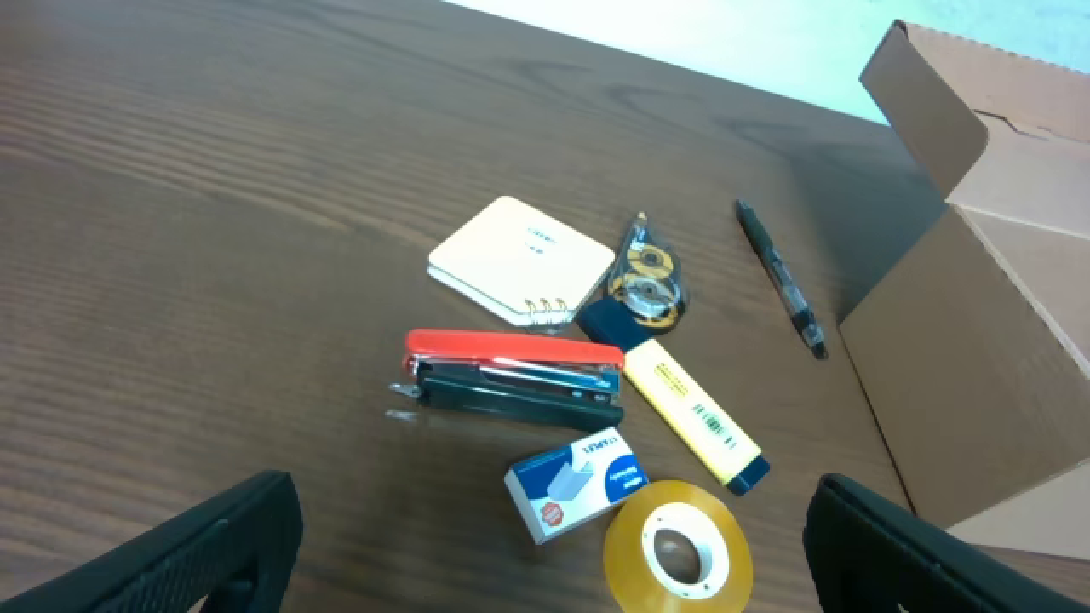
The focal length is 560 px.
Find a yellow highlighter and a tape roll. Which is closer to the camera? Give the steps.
Yellow highlighter: pixel (724, 448), depth ≈ 25.0 cm
Tape roll: pixel (671, 504), depth ≈ 22.2 cm
Compare the depths: 22.2 < 25.0
Answer: tape roll
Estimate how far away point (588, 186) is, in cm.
38.6
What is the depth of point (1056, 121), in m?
0.374
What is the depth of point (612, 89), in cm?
49.7
